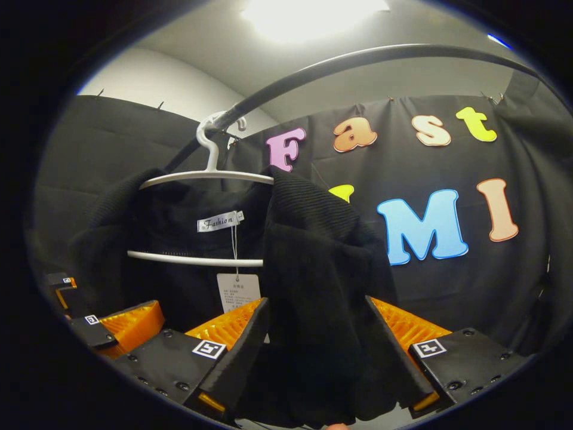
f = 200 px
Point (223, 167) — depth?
I'd estimate 1.31 m.
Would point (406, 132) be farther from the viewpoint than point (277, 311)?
Yes.
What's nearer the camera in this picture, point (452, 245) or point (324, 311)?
The closer one is point (324, 311).
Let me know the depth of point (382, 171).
Depth: 0.74 m.
